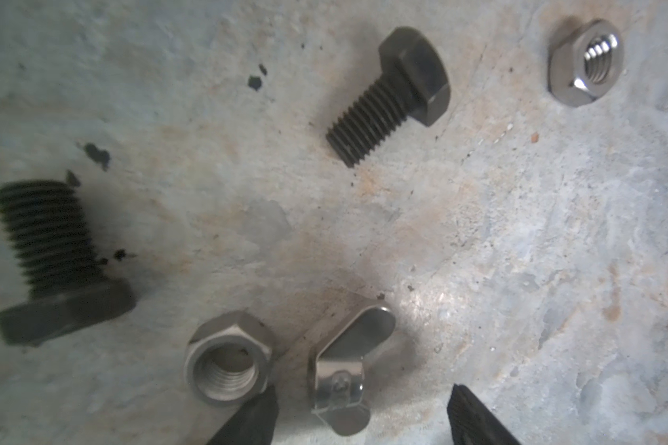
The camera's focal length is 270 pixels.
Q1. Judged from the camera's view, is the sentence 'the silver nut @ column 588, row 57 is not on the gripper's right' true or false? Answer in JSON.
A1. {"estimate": "false"}

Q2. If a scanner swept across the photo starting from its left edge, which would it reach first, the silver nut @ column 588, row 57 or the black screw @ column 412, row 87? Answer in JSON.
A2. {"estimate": "the black screw"}

